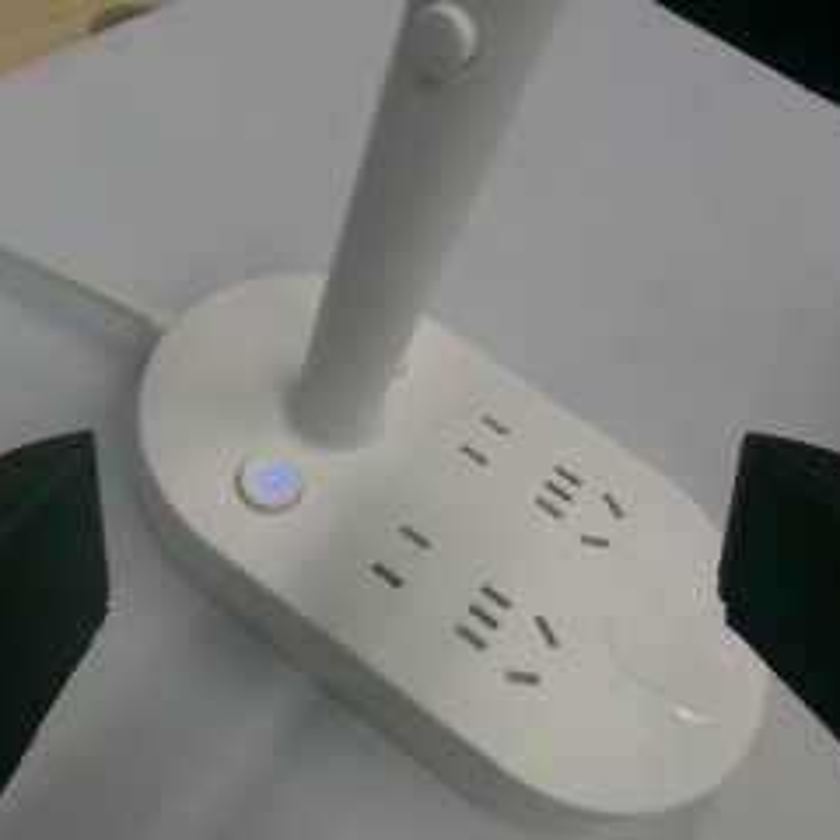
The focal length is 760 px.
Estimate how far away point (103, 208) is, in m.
0.27
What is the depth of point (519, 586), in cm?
18.7
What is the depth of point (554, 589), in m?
0.19
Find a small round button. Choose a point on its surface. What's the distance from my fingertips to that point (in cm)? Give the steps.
Where the fingertips would meet: pixel (407, 471), depth ~ 11.4 cm
Small round button: pixel (267, 481), depth ~ 18.5 cm
Ahead = object depth - fingertip depth = 18.5 - 11.4 = 7.1 cm
Right of the fingertips ~ -2.8 cm
Down from the fingertips ~ 0.7 cm
Distance = sqrt(ahead**2 + right**2 + down**2) = sqrt(7.1**2 + (-2.8)**2 + 0.7**2) = 7.7 cm
